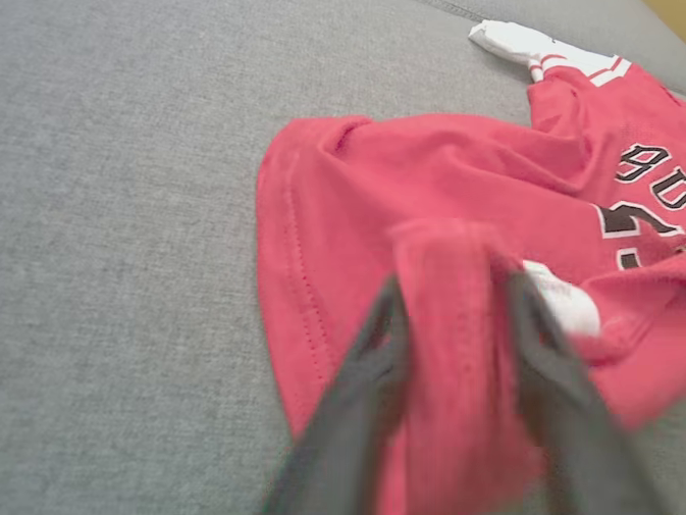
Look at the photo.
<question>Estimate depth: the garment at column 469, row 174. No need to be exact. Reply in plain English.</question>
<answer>The camera is separated from the garment at column 469, row 174 by 179 millimetres.</answer>
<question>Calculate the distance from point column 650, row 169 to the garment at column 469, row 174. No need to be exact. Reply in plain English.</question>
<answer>The real-world distance between point column 650, row 169 and the garment at column 469, row 174 is approximately 159 millimetres.</answer>
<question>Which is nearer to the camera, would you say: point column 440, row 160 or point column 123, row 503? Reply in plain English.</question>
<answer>Between point column 123, row 503 and point column 440, row 160, the nearer to the camera turns out to be point column 123, row 503.</answer>
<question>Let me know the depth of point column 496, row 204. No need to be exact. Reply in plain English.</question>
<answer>Point column 496, row 204 appears at a camera distance of 179 millimetres.</answer>
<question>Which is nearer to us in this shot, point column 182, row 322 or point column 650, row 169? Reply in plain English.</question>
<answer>Between point column 650, row 169 and point column 182, row 322, the nearer to the camera turns out to be point column 182, row 322.</answer>
